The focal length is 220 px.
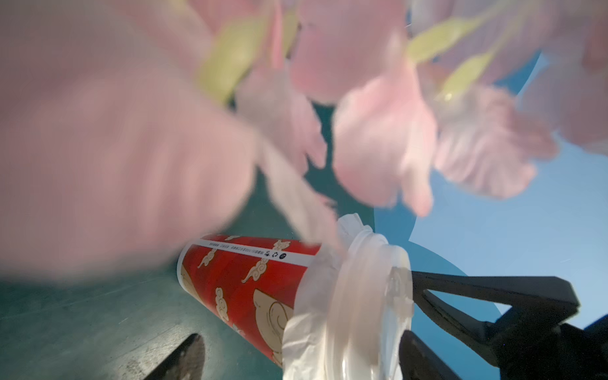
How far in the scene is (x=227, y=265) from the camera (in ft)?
0.546

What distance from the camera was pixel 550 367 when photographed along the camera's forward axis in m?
0.112

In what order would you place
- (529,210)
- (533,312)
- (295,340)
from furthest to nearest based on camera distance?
(529,210)
(533,312)
(295,340)

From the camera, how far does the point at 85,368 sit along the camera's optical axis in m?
0.153

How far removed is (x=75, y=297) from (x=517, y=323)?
278 millimetres

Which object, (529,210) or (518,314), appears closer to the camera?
(518,314)

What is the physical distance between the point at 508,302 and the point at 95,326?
0.275 m

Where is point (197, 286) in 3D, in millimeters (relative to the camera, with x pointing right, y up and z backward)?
(-91, -77, -185)

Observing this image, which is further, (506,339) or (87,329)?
(87,329)

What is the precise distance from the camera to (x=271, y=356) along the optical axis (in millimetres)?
122

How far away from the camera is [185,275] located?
0.201 meters

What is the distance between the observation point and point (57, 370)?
142 millimetres

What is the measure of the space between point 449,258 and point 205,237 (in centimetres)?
61.2

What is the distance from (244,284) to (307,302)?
65mm

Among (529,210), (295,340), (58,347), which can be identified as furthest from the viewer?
(529,210)

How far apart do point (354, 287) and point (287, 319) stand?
4.1cm

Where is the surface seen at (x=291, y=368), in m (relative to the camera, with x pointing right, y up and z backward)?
(-0.005, -0.071, -0.090)

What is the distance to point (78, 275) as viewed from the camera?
0.498 ft

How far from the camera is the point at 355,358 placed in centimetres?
9.0

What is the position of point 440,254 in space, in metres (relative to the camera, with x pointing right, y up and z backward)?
(0.365, -0.163, -0.589)

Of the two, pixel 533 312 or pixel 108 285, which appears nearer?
pixel 533 312

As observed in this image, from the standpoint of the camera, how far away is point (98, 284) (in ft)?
0.526

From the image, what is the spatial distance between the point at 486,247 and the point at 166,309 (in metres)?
0.643
